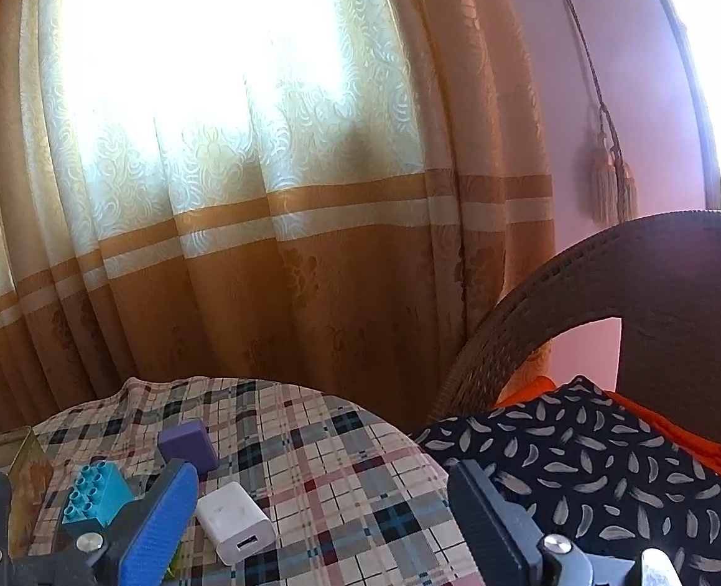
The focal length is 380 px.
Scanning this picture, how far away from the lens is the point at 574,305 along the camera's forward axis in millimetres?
441

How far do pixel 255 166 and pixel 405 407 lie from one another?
1.425ft

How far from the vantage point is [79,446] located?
11.61 inches

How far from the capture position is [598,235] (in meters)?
0.43

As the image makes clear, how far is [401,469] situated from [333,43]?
54.5cm

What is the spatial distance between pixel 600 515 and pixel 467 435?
0.16 meters

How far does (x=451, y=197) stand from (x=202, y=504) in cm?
39.1

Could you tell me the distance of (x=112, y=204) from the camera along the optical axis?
490 mm

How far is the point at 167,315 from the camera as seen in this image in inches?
22.34

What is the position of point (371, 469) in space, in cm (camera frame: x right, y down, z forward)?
(0.9, 11.3, 22.8)

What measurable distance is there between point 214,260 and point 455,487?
477 millimetres

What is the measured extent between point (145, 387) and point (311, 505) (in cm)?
27.3

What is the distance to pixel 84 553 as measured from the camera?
5.0 centimetres

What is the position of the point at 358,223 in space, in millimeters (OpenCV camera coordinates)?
(-2, -99, 541)

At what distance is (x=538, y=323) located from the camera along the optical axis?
44.7 centimetres

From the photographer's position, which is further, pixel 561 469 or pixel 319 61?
pixel 319 61

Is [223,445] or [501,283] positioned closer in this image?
[223,445]

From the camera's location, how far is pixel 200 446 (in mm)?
250

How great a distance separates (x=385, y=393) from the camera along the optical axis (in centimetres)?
57.8

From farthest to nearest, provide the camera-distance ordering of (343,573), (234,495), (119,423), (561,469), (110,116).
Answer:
1. (110,116)
2. (119,423)
3. (561,469)
4. (234,495)
5. (343,573)

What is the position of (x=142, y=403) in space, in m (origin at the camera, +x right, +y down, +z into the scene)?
(-0.234, 0.112, 0.350)

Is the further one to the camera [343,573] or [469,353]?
[469,353]

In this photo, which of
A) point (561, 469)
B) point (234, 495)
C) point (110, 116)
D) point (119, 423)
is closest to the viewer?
point (234, 495)
